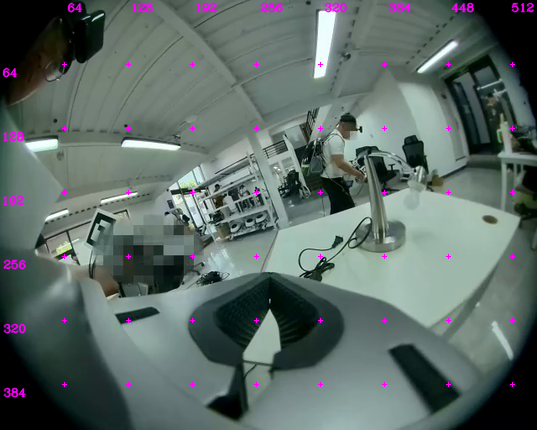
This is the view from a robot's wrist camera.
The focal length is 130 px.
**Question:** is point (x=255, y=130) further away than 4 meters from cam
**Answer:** No

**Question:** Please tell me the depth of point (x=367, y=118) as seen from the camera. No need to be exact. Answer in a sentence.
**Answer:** Point (x=367, y=118) sits 2.6 meters from the camera.

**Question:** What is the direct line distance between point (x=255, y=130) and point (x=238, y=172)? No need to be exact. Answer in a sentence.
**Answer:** The distance separating point (x=255, y=130) and point (x=238, y=172) is roughly 1.2 meters.

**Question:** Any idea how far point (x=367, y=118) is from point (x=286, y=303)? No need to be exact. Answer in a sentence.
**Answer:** The distance of point (x=367, y=118) from point (x=286, y=303) is about 4.7 meters.

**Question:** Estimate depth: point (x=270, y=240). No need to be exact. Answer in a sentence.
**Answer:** Point (x=270, y=240) lies at roughly 2.6 meters from the camera.

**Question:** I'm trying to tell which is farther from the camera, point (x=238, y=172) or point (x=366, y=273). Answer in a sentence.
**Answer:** In terms of distance to the camera, between point (x=238, y=172) and point (x=366, y=273) the larger belongs to point (x=238, y=172).

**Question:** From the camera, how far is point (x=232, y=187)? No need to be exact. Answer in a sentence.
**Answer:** Point (x=232, y=187) appears at a camera distance of 3.3 meters.

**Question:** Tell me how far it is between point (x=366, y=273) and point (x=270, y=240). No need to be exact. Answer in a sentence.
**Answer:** A straight line from point (x=366, y=273) to point (x=270, y=240) would be 2.4 meters long.

